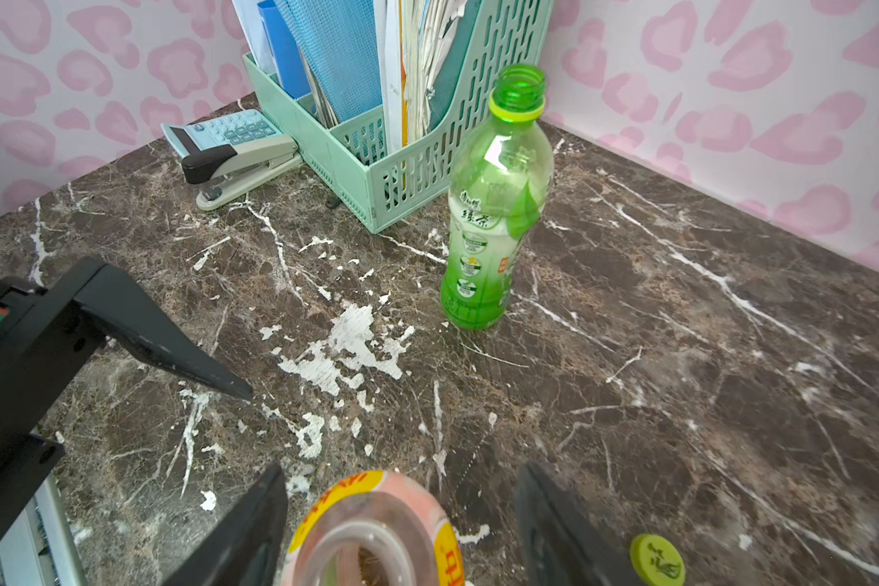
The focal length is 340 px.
Working leftmost-first in the camera view, which should be grasped before the other, the yellow-green cap located at (655, 557) or the green bottle located at (503, 162)?

The green bottle

In a horizontally flipped copy of this photo, is the green bottle located at (503, 162) to the left or right of the yellow-green cap located at (655, 557)?

Right

